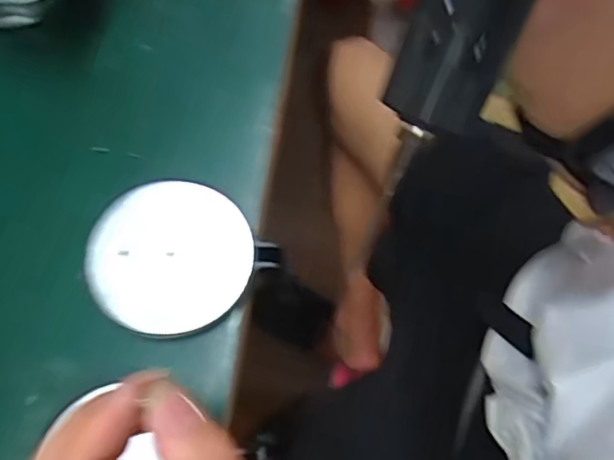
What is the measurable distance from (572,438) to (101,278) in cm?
32.3

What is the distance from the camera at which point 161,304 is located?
1.036ft

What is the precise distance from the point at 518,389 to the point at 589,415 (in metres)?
0.065

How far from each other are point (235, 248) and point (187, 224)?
0.034 meters

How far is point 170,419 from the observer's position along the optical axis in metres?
0.165

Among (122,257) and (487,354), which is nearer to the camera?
(122,257)

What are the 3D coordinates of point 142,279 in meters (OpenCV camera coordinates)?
(-0.098, 0.030, 0.320)

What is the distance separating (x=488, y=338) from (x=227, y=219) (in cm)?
25.6

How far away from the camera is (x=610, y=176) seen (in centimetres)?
25.6

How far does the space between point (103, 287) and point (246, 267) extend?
0.278 ft

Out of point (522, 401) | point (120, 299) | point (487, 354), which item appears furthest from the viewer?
point (487, 354)

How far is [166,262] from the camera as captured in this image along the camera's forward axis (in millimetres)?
324

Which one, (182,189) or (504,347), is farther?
(504,347)

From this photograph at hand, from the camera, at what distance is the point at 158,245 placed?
0.327m

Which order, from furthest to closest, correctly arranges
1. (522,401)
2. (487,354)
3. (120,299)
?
(487,354), (522,401), (120,299)

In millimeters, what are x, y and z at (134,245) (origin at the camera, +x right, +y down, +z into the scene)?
(-106, 9, 327)

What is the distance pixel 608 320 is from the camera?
35.8cm

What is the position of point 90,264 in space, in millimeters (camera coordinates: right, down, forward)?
(-130, 21, 322)

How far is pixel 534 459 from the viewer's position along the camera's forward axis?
0.391m

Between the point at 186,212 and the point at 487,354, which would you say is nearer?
the point at 186,212

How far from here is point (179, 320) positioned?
31.4cm

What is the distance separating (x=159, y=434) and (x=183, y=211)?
0.618 ft

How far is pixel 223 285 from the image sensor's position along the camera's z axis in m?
0.322
